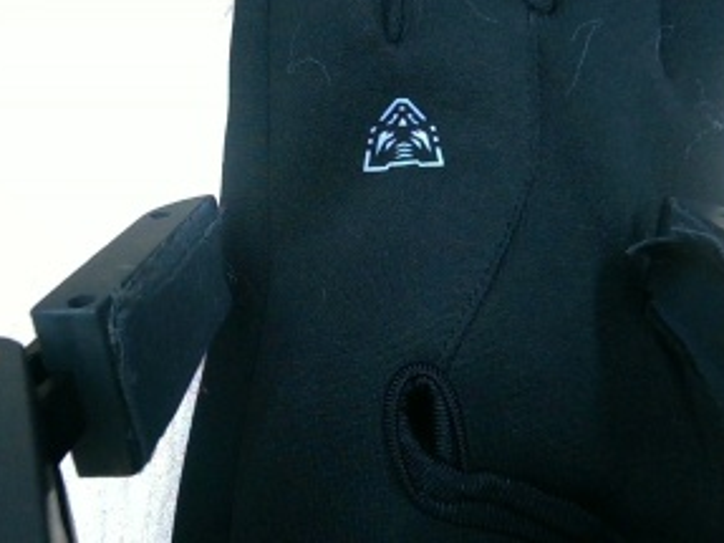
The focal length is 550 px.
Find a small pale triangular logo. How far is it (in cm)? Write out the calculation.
Position in the image: (404, 137)
Opposite edges: (369, 135), (437, 135)
Span in pixels = 437 − 369 = 68 px
Actual span ≈ 1.3 cm
Distance from the camera = focal length × actual span ÷ span in pixels = 550 × 1.3 ÷ 68 = 10.5 cm
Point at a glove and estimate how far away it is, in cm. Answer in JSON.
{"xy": [470, 266], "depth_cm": 9.6}
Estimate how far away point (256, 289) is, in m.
0.100
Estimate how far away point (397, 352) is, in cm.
9.1
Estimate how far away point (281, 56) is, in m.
0.110
